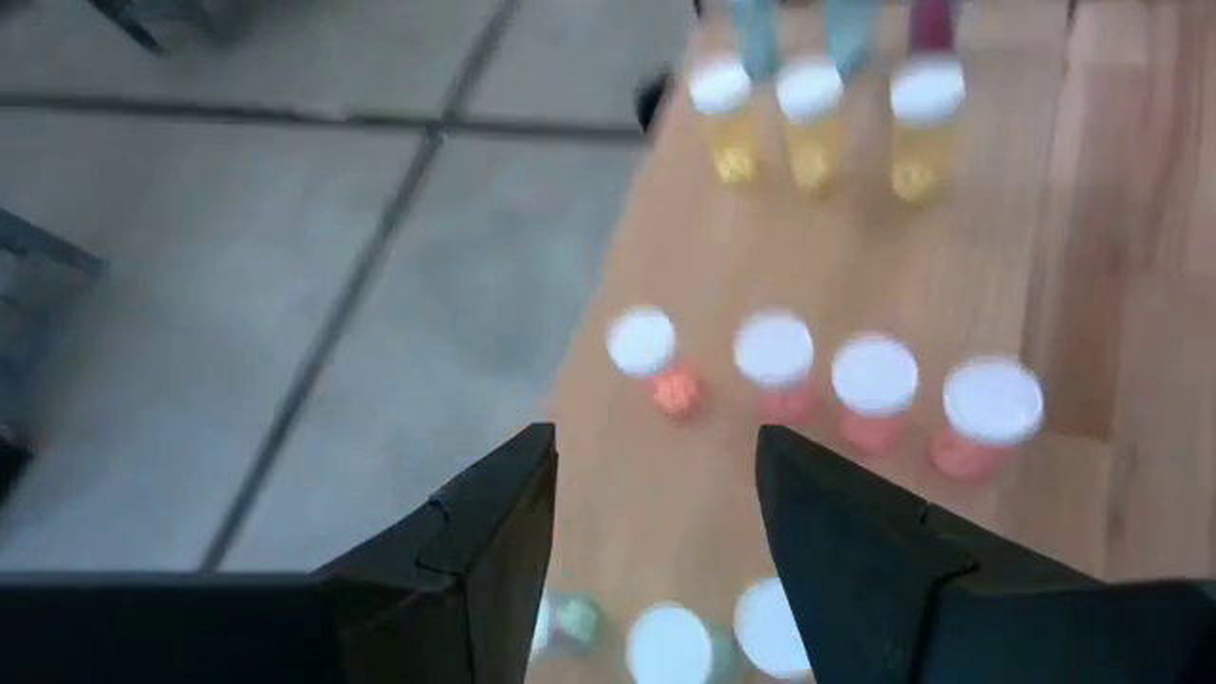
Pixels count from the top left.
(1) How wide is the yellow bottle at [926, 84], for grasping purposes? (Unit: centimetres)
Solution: 2.5 cm.
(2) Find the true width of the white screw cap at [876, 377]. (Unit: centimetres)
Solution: 2.6 cm.
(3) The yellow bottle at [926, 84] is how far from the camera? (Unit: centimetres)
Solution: 24.3 cm.
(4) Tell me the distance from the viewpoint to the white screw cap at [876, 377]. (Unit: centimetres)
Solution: 20.2 cm.
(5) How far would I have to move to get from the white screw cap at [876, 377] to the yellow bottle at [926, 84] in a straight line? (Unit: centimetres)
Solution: 12.7 cm.
